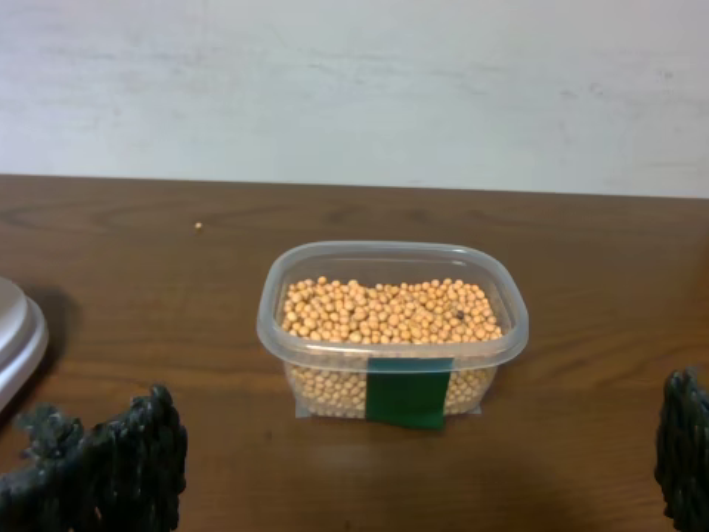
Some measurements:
the green label distance from fingertips	7.0 in
